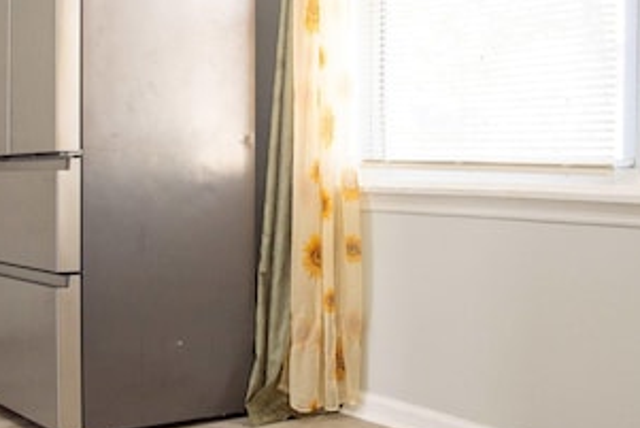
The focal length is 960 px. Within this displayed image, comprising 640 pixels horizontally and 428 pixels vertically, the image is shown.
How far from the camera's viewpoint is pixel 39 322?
2.66m

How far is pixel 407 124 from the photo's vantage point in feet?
9.50

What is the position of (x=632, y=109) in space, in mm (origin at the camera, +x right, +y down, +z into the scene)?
(728, -246, 2329)

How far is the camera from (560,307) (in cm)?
241

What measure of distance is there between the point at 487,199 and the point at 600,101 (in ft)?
1.22

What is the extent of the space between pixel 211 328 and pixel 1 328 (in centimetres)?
65

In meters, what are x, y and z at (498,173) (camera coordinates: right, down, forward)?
(0.48, -0.11, 2.65)

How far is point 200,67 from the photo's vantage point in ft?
9.28

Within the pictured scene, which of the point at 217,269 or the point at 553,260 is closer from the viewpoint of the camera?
the point at 553,260

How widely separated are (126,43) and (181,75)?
198mm

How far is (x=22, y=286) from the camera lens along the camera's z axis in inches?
108

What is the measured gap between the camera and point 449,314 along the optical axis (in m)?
2.69

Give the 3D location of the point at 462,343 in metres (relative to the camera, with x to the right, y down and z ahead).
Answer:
(0.38, 0.35, 2.66)

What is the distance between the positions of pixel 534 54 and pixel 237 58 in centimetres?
89

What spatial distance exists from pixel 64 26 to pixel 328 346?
1191 millimetres

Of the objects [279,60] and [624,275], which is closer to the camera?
[624,275]

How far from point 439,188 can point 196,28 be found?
2.79 ft

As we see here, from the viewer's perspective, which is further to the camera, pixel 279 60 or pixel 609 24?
pixel 279 60

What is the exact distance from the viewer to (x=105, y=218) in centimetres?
264

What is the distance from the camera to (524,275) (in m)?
2.49

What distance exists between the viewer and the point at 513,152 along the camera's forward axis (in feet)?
8.55
